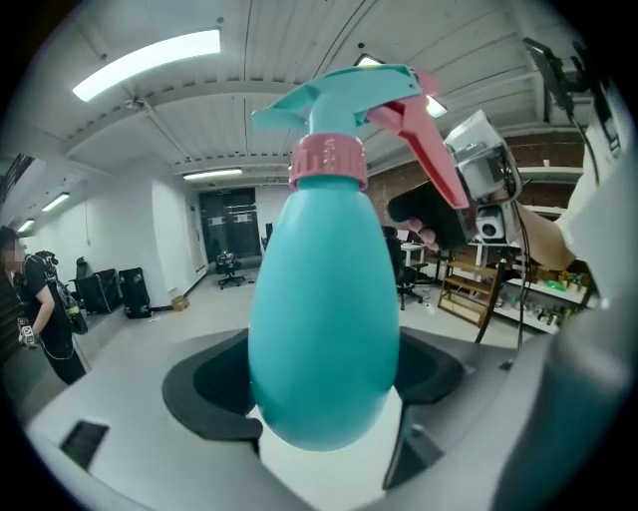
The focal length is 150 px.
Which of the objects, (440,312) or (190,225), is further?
(190,225)

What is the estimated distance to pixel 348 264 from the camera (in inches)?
1.89

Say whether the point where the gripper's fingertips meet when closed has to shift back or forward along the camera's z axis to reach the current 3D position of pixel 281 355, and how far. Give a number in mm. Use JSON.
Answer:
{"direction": "back", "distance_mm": 64}

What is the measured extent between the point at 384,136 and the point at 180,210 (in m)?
4.84

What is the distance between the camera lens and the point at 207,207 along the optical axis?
4.09 meters

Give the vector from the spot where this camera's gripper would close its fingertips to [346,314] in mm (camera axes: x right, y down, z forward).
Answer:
(1, -35, -65)

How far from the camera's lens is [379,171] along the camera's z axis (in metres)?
3.51

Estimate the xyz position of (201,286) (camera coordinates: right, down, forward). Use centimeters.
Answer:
(-295.8, 80.5, 327.2)

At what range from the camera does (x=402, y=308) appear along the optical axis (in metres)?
2.04

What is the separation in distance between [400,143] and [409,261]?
2586 mm

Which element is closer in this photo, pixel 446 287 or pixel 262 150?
pixel 446 287

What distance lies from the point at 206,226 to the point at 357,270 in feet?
18.22

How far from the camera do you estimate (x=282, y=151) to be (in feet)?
9.76

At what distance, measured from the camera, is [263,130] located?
207.2cm

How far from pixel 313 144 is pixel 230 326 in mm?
2501

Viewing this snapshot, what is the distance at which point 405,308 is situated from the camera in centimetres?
204.0

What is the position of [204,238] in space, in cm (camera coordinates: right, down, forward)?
(-365.4, -57.1, 422.1)

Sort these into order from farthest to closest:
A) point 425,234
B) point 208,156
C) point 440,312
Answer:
1. point 208,156
2. point 440,312
3. point 425,234

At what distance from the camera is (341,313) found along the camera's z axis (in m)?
0.04

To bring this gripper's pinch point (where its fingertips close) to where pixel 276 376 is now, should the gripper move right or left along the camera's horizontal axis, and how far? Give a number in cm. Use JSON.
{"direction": "left", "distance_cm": 2.3}

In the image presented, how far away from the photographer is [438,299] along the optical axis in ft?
6.84

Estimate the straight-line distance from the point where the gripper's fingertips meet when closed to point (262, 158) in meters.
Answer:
3.97

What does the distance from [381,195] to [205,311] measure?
4800 millimetres

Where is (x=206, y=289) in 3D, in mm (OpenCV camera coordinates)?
(-2658, 828, 3109)

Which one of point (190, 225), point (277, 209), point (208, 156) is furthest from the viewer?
point (277, 209)

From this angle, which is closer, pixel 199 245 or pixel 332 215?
pixel 332 215

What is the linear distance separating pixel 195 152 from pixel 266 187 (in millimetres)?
2643
